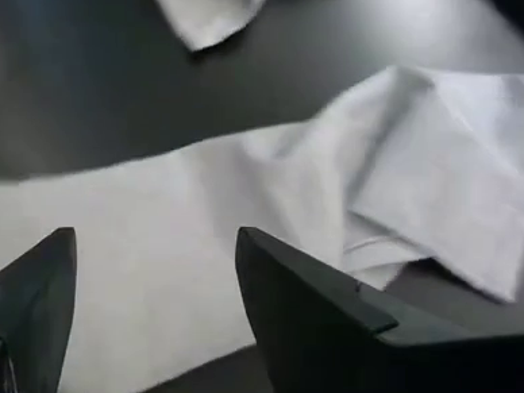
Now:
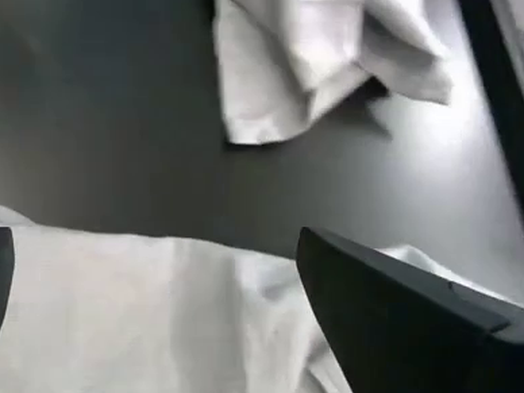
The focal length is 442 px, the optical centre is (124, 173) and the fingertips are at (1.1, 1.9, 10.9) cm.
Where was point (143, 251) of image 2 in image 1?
[155, 171]
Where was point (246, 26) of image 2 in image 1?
out of view
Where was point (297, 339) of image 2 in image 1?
[326, 180]
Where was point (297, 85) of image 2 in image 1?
out of view
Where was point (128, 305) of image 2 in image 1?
[161, 219]
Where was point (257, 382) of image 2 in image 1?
[304, 233]
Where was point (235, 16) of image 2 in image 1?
out of view
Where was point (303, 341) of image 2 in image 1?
[332, 179]
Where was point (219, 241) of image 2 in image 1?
[221, 137]
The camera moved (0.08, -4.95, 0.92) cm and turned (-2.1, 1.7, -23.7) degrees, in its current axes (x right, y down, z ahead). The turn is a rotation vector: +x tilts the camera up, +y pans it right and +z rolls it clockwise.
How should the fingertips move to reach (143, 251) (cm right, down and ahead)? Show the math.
Same point in image 1: (155, 171)
Lens distortion: small
With the camera's turn undone = (155, 171) rotated by (2.1, -1.7, 23.7) degrees = (144, 165)
Disparity in y = 165 - 251 = -86 px
Pixels from centre = 165 - 173 = -8 px
Depth = (focal length * move down - pixels from centre * move ahead) / disparity = (442 * (-4.95) - (-8) * 0.92) / (-86) = (-2187.9 - (-7.36)) / (-86) = -2180.54 / (-86) = 25.4 cm
Right of the camera = (x - centre x) * depth / focal length = (143 - 124) * 25.4 / 442 = 1.1 cm
Down from the camera = (y - centre y) * depth / focal length = (251 - 173) * 25.4 / 442 = 4.5 cm
From the fingertips = (right, down, depth) - fingertips = (1.1, 4.5, 25.4) - (1.1, 1.9, 10.9) = (0.0, 2.6, 14.5) cm
Between the fingers? no
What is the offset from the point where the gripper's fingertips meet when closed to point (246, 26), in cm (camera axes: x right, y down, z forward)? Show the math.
Same point in image 1: out of view, so can't triangulate
Estimated depth: about 31.9 cm
Right of the camera = (x - centre x) * depth / focal length = (246 - 124) * 31.9 / 442 = 8.8 cm
Down from the camera = (y - centre y) * depth / focal length = (26 - 173) * 31.9 / 442 = -10.6 cm
From the fingertips = (right, down, depth) - fingertips = (8.8, -10.6, 31.9) - (1.1, 1.9, 10.9) = (7.7, -12.5, 21.0) cm
Between the fingers? no
